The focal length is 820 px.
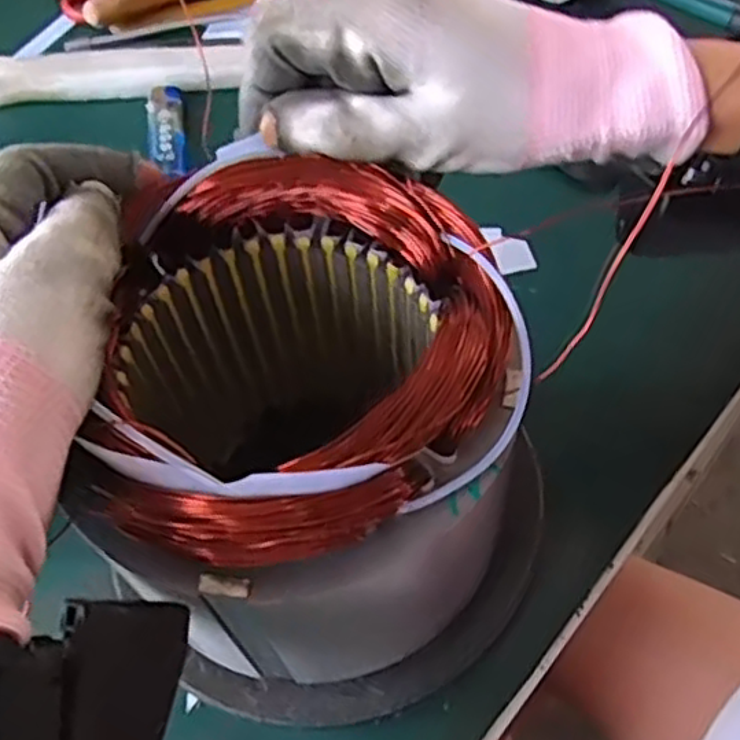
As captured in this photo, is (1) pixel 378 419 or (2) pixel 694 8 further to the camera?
(2) pixel 694 8

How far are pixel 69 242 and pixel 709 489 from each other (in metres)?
1.060

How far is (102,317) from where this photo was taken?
22.4 centimetres

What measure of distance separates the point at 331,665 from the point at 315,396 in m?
0.127

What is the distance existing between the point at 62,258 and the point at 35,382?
37mm

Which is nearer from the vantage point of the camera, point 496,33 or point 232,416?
point 496,33

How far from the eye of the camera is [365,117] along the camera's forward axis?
26.8cm

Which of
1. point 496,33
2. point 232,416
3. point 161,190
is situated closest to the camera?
point 496,33

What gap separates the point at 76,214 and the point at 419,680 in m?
0.228

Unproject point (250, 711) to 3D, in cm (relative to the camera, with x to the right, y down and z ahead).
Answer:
(-4.8, 14.1, 34.2)

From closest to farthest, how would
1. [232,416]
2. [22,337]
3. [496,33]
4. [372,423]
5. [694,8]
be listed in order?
1. [22,337]
2. [372,423]
3. [496,33]
4. [232,416]
5. [694,8]

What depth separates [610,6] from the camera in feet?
1.925

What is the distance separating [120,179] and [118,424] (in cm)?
9.5

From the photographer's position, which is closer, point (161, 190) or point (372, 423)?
point (372, 423)

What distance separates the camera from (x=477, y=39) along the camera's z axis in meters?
0.256

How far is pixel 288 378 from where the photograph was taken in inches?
14.93

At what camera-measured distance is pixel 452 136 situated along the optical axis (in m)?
0.266

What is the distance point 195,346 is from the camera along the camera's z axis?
324 mm

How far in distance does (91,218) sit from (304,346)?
0.443 feet

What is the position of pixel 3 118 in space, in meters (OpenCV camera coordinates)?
(-0.245, -0.169, 0.584)

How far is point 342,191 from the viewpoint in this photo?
10.85 inches

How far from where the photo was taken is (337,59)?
259mm

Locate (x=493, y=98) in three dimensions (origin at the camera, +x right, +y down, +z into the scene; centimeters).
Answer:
(4.0, -8.6, 26.0)
